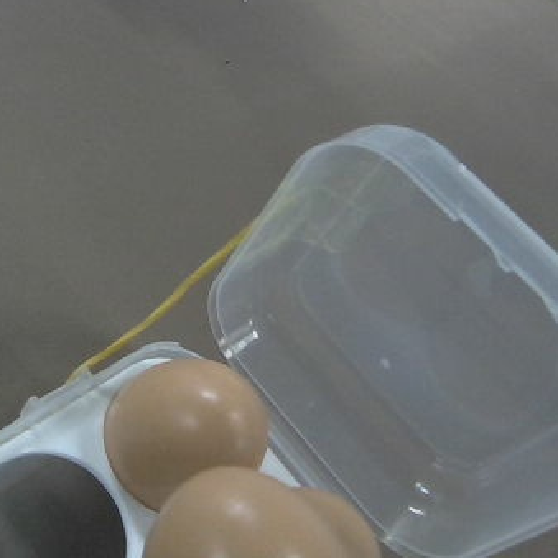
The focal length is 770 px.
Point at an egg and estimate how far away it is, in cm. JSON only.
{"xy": [186, 418], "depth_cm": 19.6}
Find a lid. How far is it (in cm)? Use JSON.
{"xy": [450, 379], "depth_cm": 21.5}
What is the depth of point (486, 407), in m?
0.21
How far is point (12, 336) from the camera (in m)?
0.25
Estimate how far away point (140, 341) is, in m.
0.28
